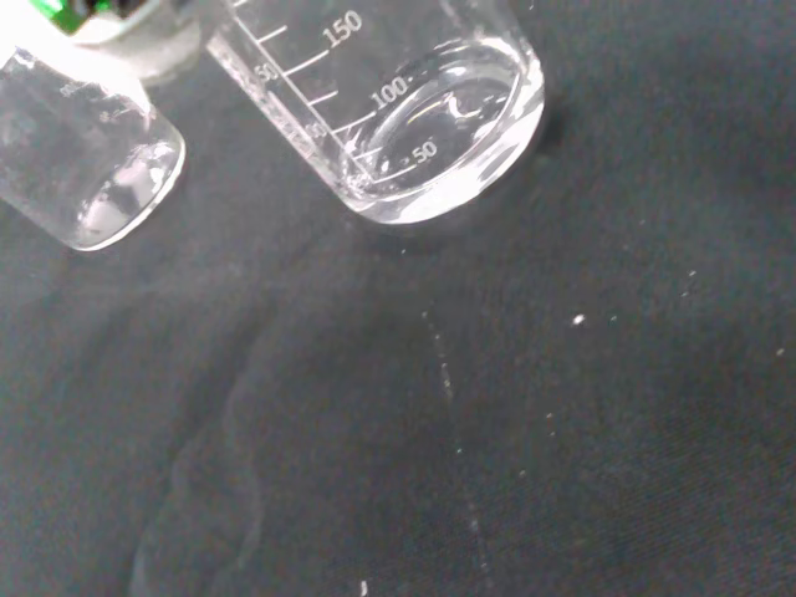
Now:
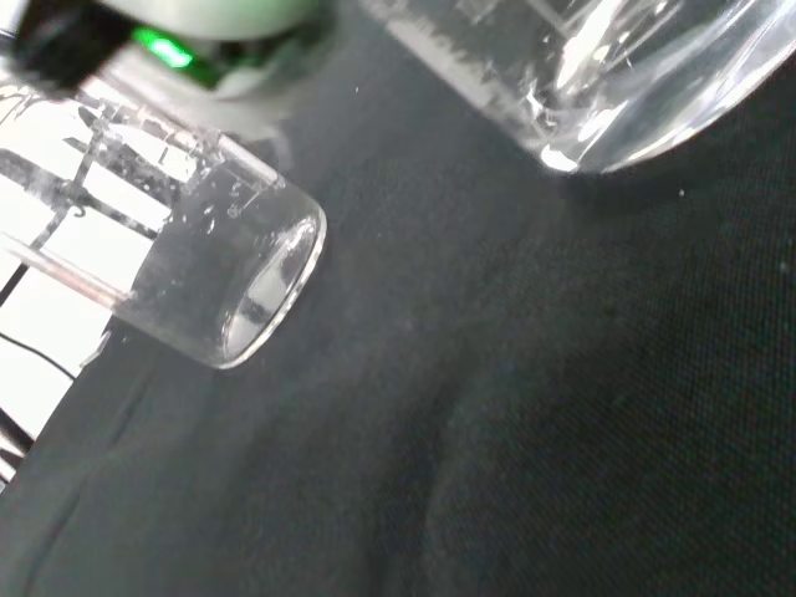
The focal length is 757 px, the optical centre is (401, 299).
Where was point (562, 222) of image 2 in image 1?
[344, 239]
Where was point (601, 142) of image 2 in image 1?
[371, 208]
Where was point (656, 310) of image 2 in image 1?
[371, 317]
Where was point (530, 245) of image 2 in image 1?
[323, 247]
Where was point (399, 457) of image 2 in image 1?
[217, 360]
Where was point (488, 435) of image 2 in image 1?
[272, 362]
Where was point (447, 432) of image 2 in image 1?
[249, 353]
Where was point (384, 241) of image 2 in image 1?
[230, 195]
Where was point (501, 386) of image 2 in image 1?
[286, 334]
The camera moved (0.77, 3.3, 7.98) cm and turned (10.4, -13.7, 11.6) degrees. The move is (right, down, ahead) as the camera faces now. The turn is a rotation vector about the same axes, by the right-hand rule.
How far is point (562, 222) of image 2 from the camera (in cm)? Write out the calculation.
In image 1: (344, 239)
Lens distortion: small
Without the rotation = (344, 239) rotated by (-10.4, 13.7, -11.6) degrees = (529, 371)
Parallax in y = 371 − 222 = 149 px
Pixels from centre = 371 − 299 = 72 px
Depth = (focal length × move down − pixels from centre × move ahead) / parallax = (757 × 3.3 − 72 × 7.98) / 149 = (2498.1 − 574.56) / 149 = 1923.54 / 149 = 12.9 cm
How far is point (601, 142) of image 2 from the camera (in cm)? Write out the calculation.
In image 1: (371, 208)
Lens distortion: small
Without the rotation = (371, 208) rotated by (-10.4, 13.7, -11.6) degrees = (549, 335)
Parallax in y = 335 − 142 = 193 px
Pixels from centre = 335 − 299 = 36 px
Depth = (focal length × move down − pixels from centre × move ahead) / parallax = (757 × 3.3 − 36 × 7.98) / 193 = (2498.1 − 287.28) / 193 = 2210.82 / 193 = 11.5 cm
